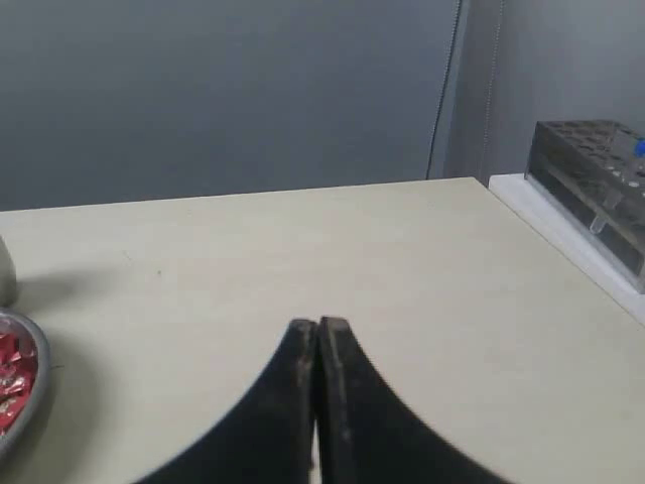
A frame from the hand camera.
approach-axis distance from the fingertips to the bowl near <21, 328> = 25.1 centimetres
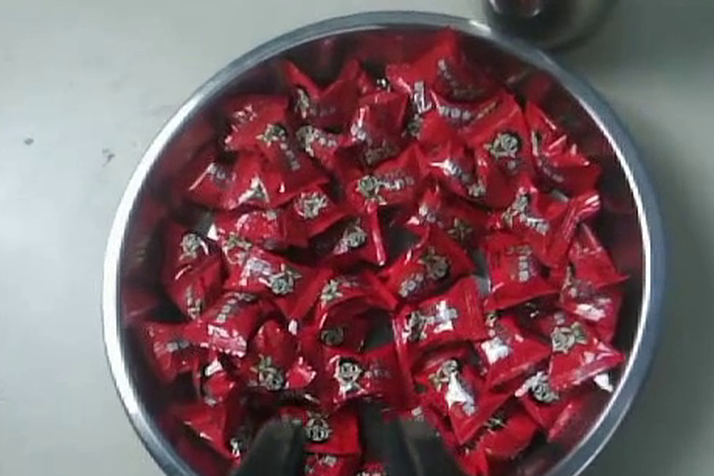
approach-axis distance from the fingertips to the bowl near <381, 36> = 26.3 centimetres
